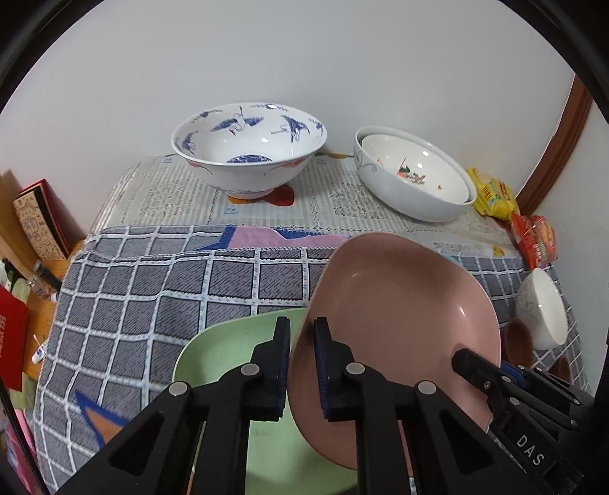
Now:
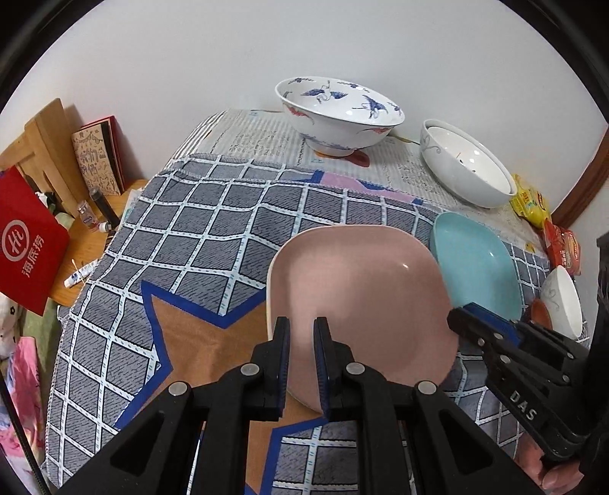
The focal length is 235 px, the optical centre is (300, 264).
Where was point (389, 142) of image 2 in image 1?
[319, 164]
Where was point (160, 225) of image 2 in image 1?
[82, 322]
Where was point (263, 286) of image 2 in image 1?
hidden
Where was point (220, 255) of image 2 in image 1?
[132, 360]
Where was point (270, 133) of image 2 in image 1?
[181, 184]
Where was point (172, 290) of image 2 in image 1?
[99, 402]
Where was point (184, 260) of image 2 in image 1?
[104, 366]
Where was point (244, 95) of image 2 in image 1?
[157, 139]
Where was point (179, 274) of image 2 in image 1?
[102, 384]
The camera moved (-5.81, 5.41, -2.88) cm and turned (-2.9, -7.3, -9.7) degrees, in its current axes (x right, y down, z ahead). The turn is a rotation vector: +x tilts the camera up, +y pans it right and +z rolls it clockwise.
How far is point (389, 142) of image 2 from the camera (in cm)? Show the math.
In image 1: (319, 164)
Lens distortion: too large to triangulate
Estimated depth ≈ 35.6 cm
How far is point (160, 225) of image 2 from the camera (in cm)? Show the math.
In image 1: (82, 322)
Lens distortion: too large to triangulate
Estimated depth ≈ 20.6 cm
